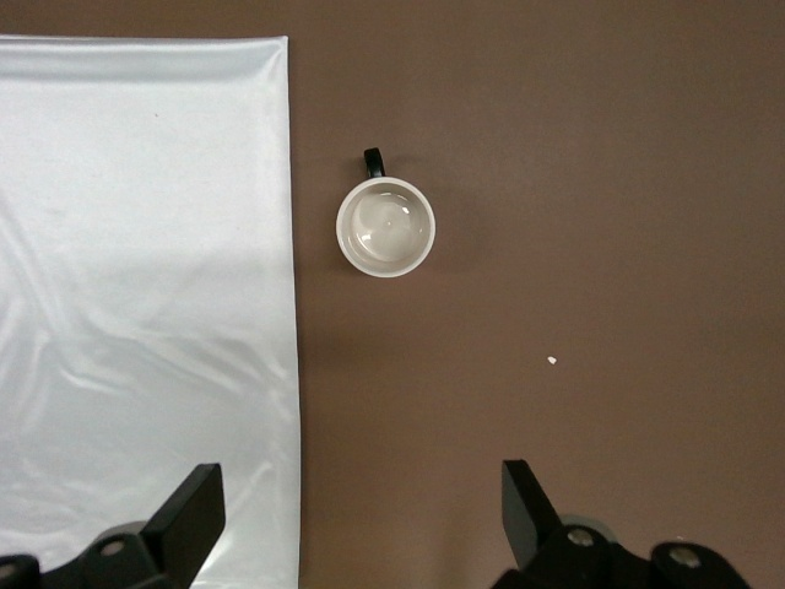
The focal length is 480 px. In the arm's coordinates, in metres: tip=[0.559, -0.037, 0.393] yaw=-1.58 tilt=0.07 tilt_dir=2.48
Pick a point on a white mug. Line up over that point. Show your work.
White mug: at (385, 228)
Spot straight below the gripper: (396, 289)
Offset right in the image ≈ -0.012 m
Offset up in the image ≈ 0.071 m
Image right, in the arm's axes = (cos(yaw), sin(yaw)) = (cos(-1.58), sin(-1.58)) = (-0.009, -1.000)
Image up, in the arm's axes = (-sin(yaw), cos(yaw)) = (1.000, -0.009)
Move = offset right · image right + offset up · image up = -0.012 · (-0.009, -1.000) + 0.071 · (1.000, -0.009) = (0.071, 0.011) m
Target = tip + move = (0.559, -0.037) + (0.071, 0.011) = (0.630, -0.026) m
Length of the move = √(0.071² + 0.011²) = 0.072 m
Lined up to begin with (within 0.02 m)? 0.072 ≥ 0.02, so no
